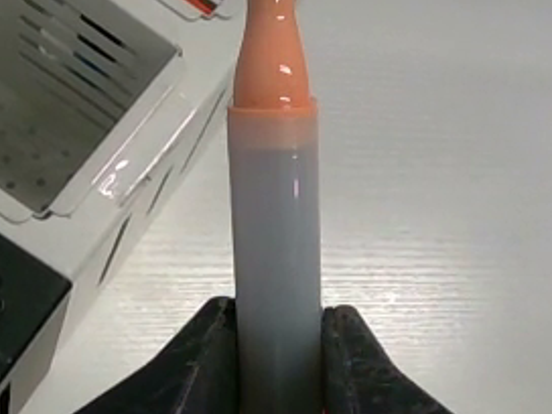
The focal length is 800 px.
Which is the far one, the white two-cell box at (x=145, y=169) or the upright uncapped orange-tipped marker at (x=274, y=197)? Farther: the white two-cell box
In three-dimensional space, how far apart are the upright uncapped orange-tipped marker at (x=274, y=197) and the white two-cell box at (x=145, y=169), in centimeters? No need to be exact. About 13 centimeters.
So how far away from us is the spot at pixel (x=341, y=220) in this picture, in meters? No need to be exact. About 0.41 meters from the camera.
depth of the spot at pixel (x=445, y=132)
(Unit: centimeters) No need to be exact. Approximately 45 centimeters.
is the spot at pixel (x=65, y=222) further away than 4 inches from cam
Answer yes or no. yes
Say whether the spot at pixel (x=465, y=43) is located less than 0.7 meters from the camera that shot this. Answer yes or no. yes
